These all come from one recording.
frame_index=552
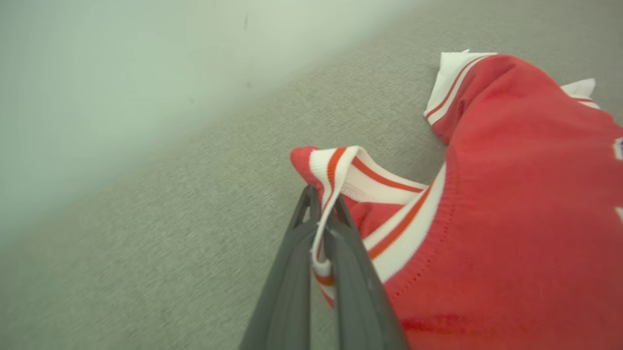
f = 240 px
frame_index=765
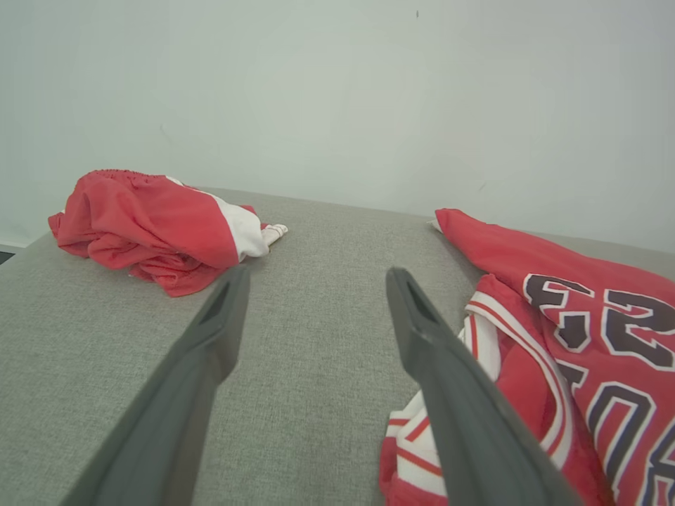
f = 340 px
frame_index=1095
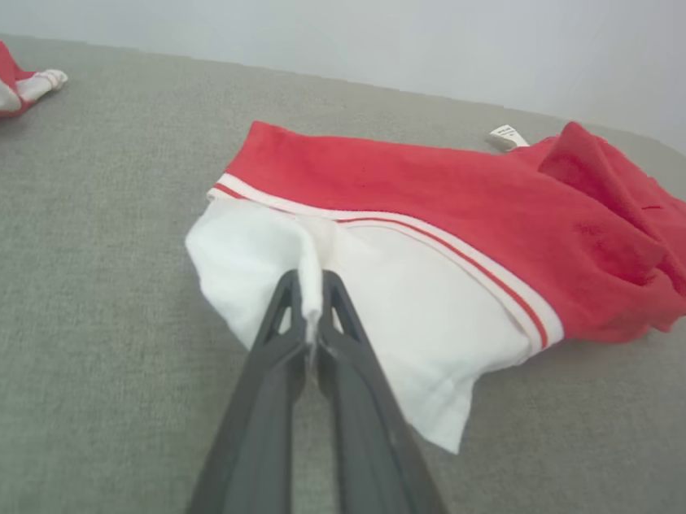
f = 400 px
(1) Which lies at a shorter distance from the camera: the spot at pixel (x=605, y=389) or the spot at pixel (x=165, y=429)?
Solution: spot at pixel (x=165, y=429)
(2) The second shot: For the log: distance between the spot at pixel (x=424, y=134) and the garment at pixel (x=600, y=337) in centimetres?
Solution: 46.1
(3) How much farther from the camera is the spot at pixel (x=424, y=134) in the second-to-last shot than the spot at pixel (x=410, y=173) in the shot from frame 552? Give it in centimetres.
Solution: 41.7
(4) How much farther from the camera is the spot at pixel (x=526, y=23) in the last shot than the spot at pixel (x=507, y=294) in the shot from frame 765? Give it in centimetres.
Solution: 37.0
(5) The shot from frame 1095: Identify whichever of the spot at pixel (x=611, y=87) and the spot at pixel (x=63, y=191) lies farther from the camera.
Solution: spot at pixel (x=611, y=87)
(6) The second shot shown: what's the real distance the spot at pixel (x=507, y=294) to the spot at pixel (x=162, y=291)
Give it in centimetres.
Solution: 26.6
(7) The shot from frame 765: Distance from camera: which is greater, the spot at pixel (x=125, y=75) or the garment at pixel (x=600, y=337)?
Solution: spot at pixel (x=125, y=75)
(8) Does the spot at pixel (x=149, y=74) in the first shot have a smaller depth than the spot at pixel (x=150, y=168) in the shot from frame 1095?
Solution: No
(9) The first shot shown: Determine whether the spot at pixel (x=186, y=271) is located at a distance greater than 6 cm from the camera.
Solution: Yes
